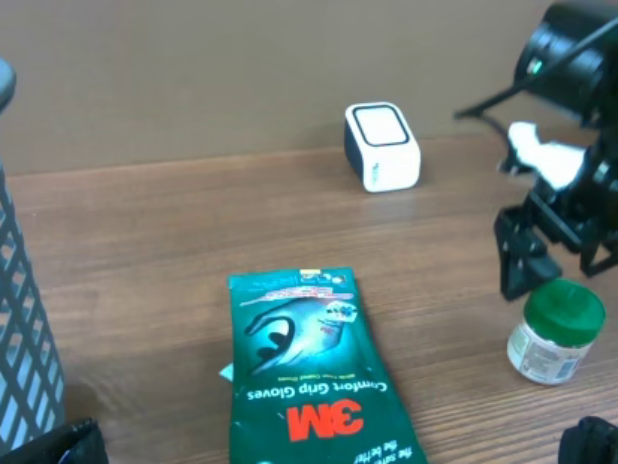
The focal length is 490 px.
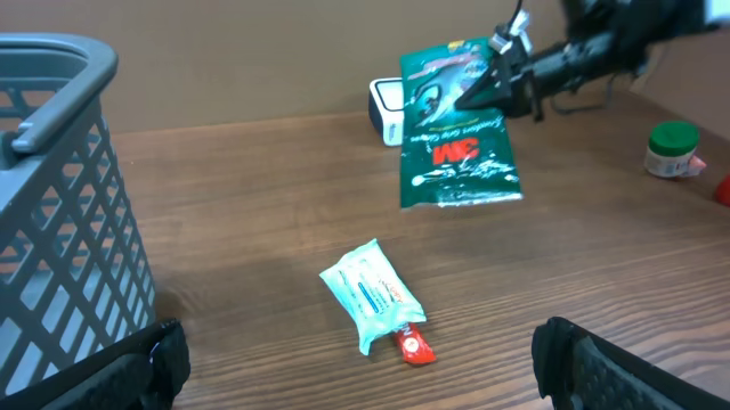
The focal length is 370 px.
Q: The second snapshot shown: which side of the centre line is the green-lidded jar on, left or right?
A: right
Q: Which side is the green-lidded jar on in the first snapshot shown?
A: right
